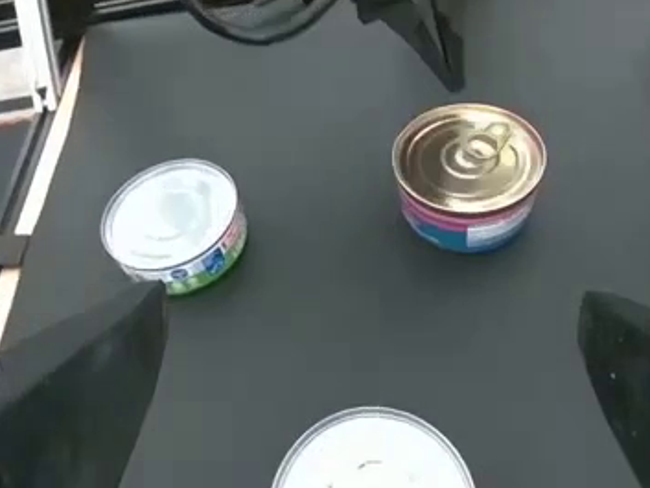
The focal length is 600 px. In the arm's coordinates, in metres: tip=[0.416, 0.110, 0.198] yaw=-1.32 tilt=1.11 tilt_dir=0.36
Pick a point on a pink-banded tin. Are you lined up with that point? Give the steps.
Pink-banded tin: pixel (472, 177)
Spot straight below the gripper: below the image
Offset right in the image ≈ 0.040 m
Offset up in the image ≈ 0.177 m
Image right, in the arm's axes = (cos(yaw), sin(yaw)) = (cos(-1.32), sin(-1.32)) = (0.248, -0.969)
Image up, in the arm's axes = (-sin(yaw), cos(yaw)) = (0.969, 0.248)
Move = offset right × image right + offset up × image up = 0.040 × (0.248, -0.969) + 0.177 × (0.969, 0.248) = (0.181, 0.005) m
New position = tip + move = (0.416, 0.110) + (0.181, 0.005) = (0.597, 0.115) m
Length of the move = √(0.181² + 0.005²) = 0.181 m
Lined up (within 0.02 m)? 0.181 ≥ 0.02, so no
